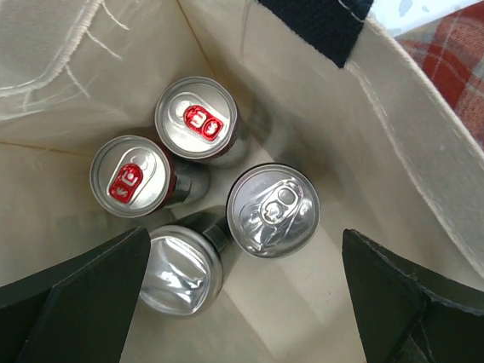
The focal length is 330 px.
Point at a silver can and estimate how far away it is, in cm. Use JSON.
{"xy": [273, 202], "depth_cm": 19.0}
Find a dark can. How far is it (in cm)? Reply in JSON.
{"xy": [139, 179], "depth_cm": 20.6}
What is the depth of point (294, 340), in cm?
33.4
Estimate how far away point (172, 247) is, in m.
0.190
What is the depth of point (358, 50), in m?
0.096
